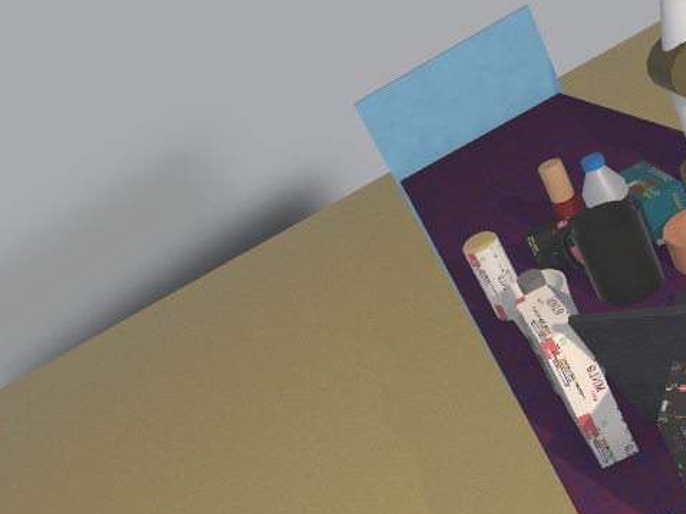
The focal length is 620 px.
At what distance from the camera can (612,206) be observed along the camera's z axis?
82.5 centimetres

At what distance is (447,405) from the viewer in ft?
7.40

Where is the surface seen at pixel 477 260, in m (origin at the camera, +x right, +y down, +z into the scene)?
(0.194, 0.005, 0.875)

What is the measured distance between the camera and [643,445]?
0.61m

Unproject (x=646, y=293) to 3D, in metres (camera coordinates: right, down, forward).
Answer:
(0.401, 0.048, 0.791)

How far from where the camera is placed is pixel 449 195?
4.865 feet

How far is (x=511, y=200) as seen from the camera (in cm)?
127.6

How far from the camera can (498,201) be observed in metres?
1.30

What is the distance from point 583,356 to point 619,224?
1.132 feet

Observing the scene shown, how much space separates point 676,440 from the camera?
0.42 meters

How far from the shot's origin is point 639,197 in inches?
34.01

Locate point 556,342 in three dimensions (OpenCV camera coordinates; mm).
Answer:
(197, 79, 557)

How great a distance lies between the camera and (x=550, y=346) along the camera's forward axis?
55.9cm
